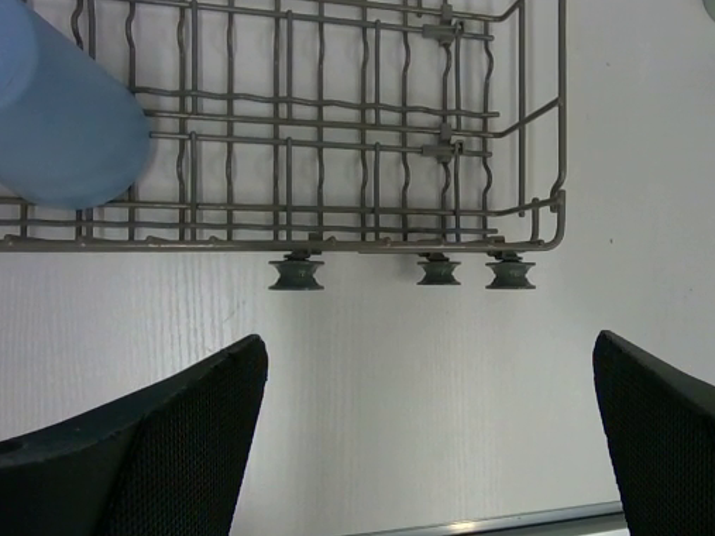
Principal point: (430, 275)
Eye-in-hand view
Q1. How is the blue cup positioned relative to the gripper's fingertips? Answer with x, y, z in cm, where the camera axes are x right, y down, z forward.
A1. (-16.1, -8.1, 9.1)

